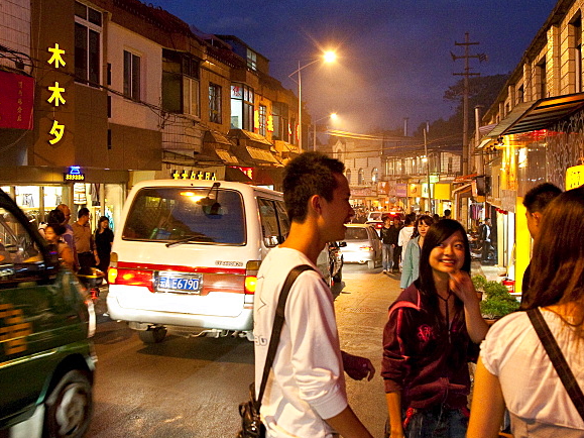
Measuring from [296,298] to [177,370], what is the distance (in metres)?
5.35

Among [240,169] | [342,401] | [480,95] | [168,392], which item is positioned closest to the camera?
[342,401]

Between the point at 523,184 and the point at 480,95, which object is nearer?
the point at 523,184

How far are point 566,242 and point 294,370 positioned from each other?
3.27ft

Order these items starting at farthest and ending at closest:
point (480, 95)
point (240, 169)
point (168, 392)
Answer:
point (480, 95) → point (240, 169) → point (168, 392)

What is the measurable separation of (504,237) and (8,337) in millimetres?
14924

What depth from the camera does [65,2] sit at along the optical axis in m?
14.2

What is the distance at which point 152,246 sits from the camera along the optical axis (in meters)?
7.21

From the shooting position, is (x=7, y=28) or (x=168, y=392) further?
(x=7, y=28)

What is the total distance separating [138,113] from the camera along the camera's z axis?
18.2 m

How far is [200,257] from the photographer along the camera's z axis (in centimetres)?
701

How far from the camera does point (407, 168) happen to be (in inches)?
3080

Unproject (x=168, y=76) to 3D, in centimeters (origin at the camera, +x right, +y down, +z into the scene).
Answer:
(-429, -497, 2070)

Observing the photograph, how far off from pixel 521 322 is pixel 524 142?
13.5 meters

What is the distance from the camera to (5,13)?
41.9 ft

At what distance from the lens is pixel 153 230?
290 inches

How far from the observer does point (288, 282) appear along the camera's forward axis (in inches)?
85.1

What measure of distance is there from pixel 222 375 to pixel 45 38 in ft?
34.0

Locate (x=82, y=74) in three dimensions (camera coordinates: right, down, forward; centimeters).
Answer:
(-542, -373, 1527)

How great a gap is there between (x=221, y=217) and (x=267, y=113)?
24.2m

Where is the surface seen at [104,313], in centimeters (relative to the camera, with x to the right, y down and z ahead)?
(-335, 168, 1059)

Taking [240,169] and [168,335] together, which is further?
[240,169]

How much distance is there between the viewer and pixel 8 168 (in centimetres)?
1315
